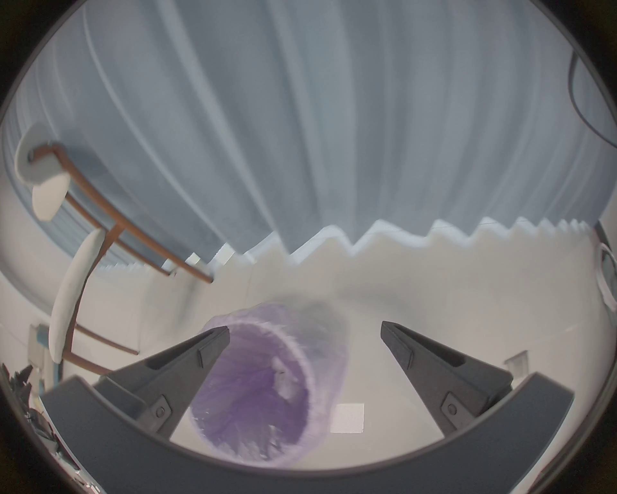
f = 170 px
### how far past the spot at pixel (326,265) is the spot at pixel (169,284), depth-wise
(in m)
0.171 metres behind.

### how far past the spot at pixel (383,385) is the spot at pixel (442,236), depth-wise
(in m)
0.160 metres behind.

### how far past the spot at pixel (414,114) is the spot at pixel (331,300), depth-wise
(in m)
0.233 metres behind.

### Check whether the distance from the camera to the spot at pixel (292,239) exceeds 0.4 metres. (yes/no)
Yes

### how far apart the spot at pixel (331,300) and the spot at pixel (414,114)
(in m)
Approximately 0.490 metres.

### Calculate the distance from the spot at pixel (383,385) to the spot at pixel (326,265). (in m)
Roughly 0.375 metres.

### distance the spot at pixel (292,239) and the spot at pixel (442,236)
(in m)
That's roughly 0.500 metres.

